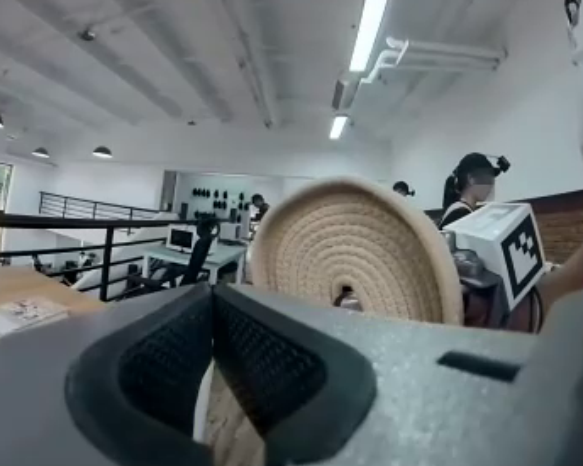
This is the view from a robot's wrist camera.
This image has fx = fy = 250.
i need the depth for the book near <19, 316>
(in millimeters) about 524 mm
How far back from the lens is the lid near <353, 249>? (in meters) about 0.191 m
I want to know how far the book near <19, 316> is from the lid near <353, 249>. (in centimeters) about 95.1 cm
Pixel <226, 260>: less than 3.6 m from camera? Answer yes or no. yes
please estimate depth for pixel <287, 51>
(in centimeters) about 305.3 cm
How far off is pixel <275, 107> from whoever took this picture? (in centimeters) about 474.1 cm
